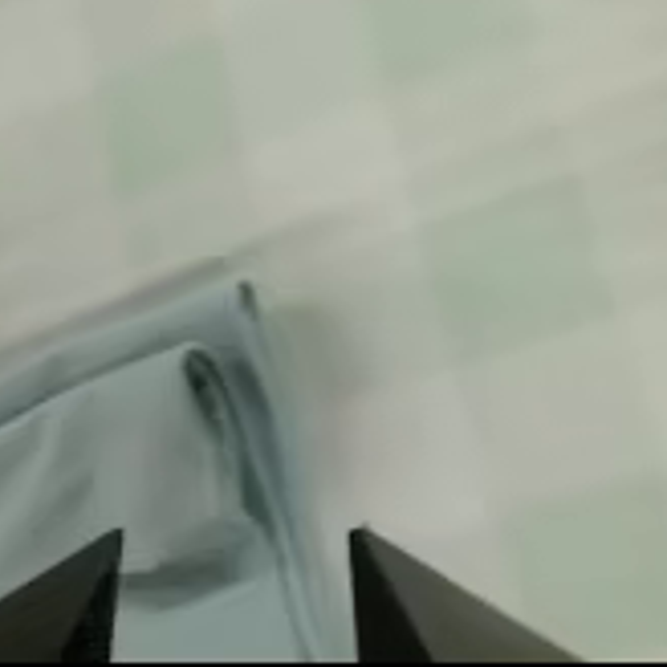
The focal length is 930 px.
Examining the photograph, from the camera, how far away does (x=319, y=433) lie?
25.0 centimetres

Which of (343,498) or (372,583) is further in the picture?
(343,498)

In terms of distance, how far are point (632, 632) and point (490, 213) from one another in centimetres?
10.7

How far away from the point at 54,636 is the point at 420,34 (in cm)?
19.2

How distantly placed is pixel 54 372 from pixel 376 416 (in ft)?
0.326

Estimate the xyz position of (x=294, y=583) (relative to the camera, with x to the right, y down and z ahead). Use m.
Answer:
(-0.010, 0.064, 0.238)

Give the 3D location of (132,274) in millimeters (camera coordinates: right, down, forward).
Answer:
(-58, -17, 268)

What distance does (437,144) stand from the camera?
0.256 metres

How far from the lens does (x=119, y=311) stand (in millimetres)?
269

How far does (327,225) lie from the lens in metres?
0.259

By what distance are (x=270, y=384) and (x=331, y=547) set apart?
0.153 feet

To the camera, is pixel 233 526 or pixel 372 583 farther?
pixel 233 526

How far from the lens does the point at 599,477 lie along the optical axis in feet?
0.746

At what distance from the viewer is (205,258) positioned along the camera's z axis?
0.264 meters

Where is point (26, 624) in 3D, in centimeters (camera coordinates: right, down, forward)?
(-4.7, 4.5, 13.7)

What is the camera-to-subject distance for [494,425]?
0.773 feet

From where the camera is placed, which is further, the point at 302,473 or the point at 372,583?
the point at 302,473

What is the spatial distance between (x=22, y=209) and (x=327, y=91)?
10.0 cm

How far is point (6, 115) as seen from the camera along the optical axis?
0.290 m

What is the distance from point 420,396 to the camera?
241 mm

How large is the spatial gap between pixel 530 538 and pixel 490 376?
41 millimetres
